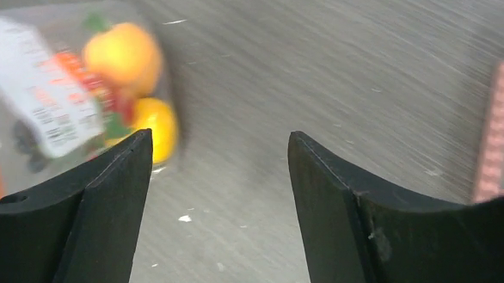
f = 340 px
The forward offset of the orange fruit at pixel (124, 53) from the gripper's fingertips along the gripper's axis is seventeen centimetres.
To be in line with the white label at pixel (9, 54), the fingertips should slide fourteen centimetres to the left.
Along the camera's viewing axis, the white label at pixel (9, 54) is twenty-three centimetres out.
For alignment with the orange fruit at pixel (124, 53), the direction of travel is left.
